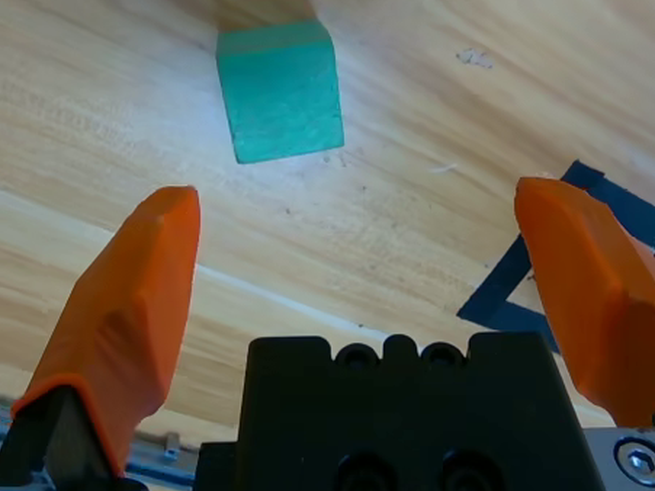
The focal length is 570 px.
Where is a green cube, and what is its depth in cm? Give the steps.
Position in the image: (276, 71)
Endpoints: (224, 100), (337, 83)
Apparent size = √((337 - 224)² + (100 - 83)²) = 114 px
Actual size ≈ 4.0 cm
Distance from the camera = focal length · actual size / apparent size = 570 · 4.0 / 114 = 20.0 cm
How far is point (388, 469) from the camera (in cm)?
6.1
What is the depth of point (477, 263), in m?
0.296
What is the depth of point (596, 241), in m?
0.108
